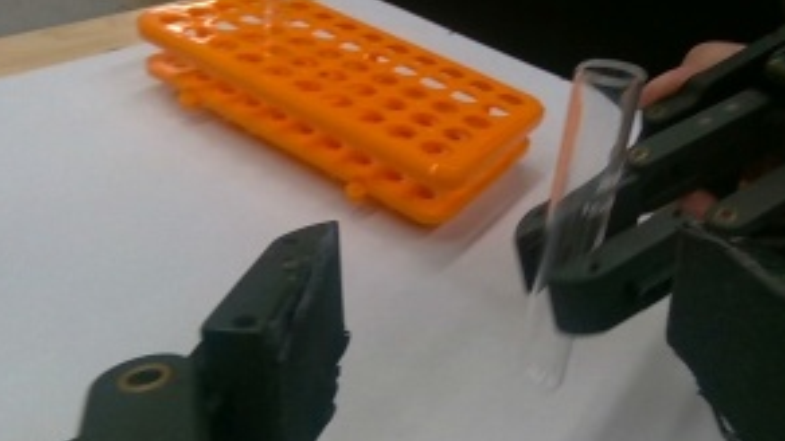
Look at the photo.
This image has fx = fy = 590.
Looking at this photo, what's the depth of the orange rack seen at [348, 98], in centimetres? 33.6
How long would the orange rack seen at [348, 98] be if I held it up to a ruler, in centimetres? 24.8
